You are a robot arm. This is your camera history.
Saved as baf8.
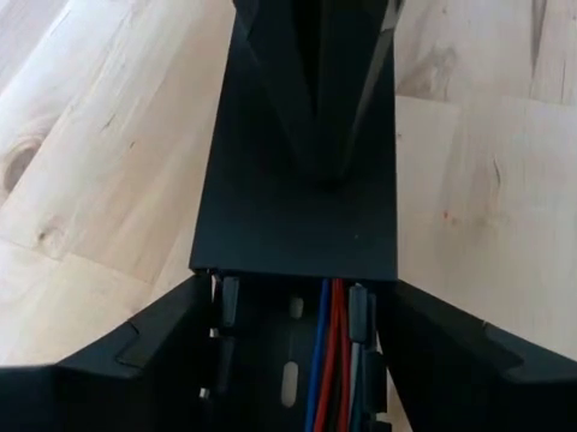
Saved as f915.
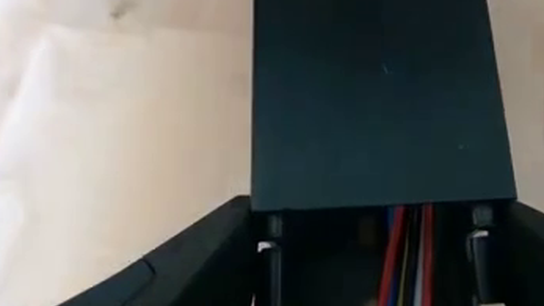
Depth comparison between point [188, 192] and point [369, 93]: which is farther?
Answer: point [188, 192]
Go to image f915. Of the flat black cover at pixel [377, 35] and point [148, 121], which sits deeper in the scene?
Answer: point [148, 121]
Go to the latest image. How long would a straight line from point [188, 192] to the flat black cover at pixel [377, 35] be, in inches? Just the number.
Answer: 3.2
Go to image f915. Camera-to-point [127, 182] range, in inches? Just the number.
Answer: 6.4
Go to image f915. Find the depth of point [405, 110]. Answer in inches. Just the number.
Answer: 3.7
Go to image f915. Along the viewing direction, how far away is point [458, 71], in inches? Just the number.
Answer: 3.7
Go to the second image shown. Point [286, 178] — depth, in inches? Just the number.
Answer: 3.7
